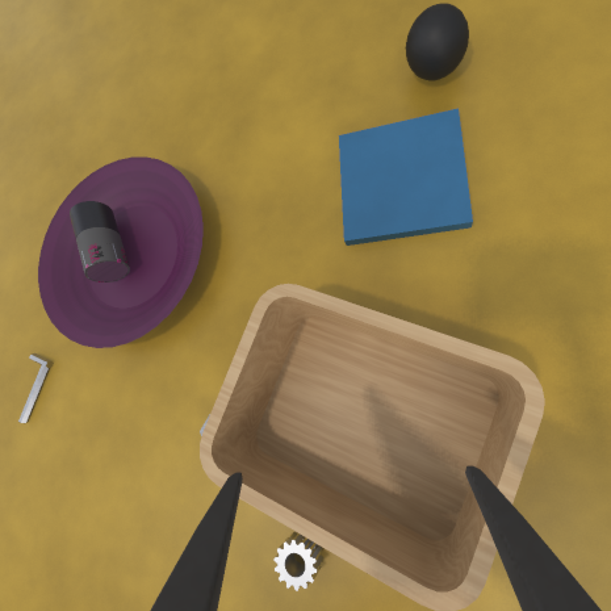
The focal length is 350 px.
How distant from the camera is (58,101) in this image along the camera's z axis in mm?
412

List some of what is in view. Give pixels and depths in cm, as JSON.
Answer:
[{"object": "hex key", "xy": [36, 386], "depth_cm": 32.2}, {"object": "tile", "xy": [405, 179], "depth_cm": 25.5}, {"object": "battery", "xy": [99, 242], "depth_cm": 29.6}, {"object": "bin", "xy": [373, 438], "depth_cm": 22.5}, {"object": "ball", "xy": [436, 41], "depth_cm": 24.1}, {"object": "gear", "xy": [293, 565], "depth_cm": 21.9}]

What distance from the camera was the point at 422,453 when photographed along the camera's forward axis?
21.4cm

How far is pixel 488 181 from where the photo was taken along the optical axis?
9.64 inches

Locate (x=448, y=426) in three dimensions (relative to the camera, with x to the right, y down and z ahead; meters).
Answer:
(0.090, 0.077, 0.213)

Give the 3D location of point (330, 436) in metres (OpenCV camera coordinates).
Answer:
(0.017, 0.091, 0.234)

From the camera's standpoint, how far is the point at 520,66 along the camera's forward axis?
257mm

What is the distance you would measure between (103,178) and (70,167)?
77 millimetres

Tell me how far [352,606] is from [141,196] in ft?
1.178

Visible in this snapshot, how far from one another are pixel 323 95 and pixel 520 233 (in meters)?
0.195

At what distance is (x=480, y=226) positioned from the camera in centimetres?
23.9

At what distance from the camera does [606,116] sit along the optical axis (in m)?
0.231

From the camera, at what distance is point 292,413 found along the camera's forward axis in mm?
246

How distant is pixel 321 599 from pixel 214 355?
0.182 metres

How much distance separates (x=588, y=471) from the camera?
0.188m
